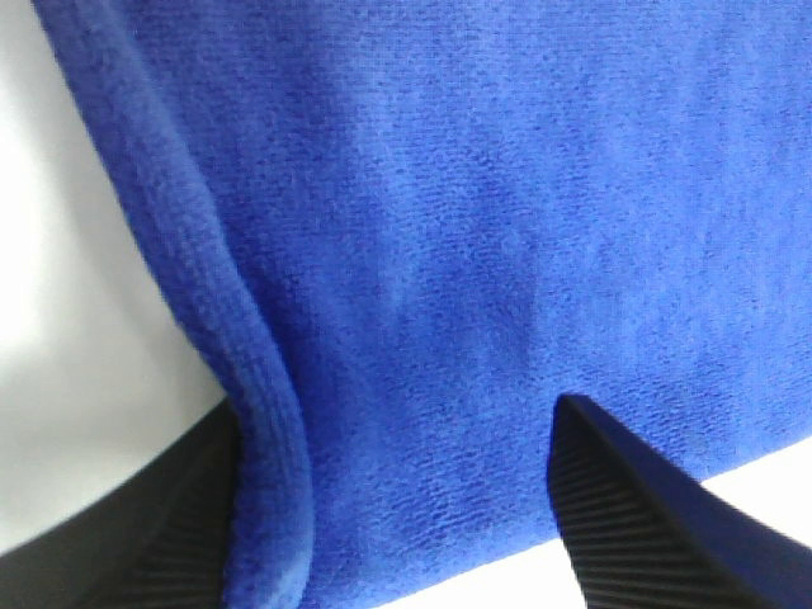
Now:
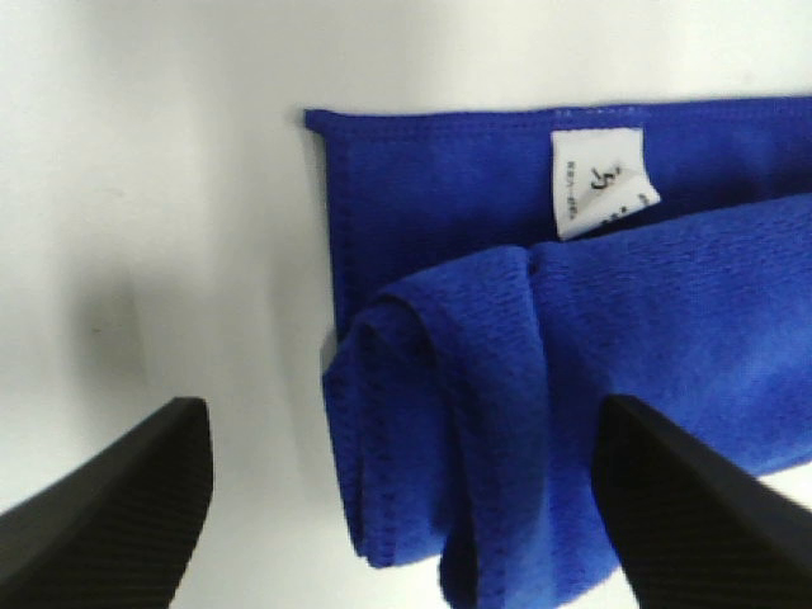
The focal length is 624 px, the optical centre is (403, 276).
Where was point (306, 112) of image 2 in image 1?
out of view
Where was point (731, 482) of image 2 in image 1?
on the gripper
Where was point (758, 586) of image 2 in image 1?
on the gripper
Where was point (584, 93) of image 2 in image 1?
out of view
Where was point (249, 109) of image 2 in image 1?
out of view
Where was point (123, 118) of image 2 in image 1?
out of view
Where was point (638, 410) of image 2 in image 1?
on the gripper
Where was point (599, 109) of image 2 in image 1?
out of view
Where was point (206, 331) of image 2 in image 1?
out of view
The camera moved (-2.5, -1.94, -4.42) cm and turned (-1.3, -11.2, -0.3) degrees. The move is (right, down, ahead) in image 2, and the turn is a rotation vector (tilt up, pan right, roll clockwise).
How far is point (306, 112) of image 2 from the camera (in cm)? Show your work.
Same point in image 1: out of view, so can't triangulate
Depth by eye ≈ 14.5 cm
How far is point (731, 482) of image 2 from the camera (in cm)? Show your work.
Same point in image 1: it moves with the camera, so can't triangulate
Depth by eye ≈ 8.7 cm
